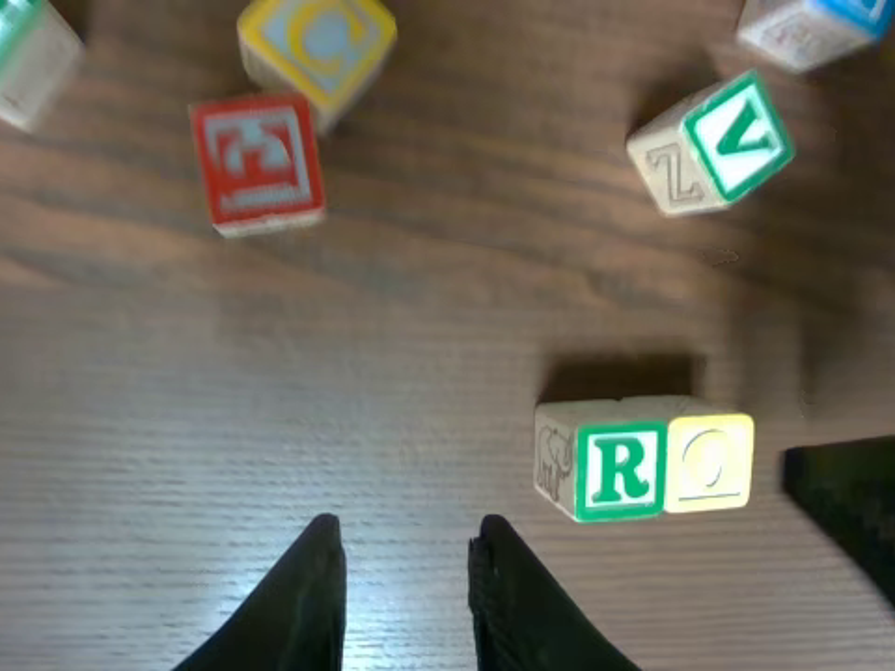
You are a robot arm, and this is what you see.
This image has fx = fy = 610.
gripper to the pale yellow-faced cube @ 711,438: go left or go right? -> right
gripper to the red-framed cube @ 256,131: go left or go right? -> left
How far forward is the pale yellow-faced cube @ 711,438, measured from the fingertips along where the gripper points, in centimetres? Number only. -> 8
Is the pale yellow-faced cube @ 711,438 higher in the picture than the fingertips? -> yes
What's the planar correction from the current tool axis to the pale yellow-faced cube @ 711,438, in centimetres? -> 10 right; 4 down
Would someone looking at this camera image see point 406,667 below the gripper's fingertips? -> yes
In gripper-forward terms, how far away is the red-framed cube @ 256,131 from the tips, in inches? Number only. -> 3
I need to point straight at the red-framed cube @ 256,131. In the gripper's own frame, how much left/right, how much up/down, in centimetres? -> 4 left; 5 up
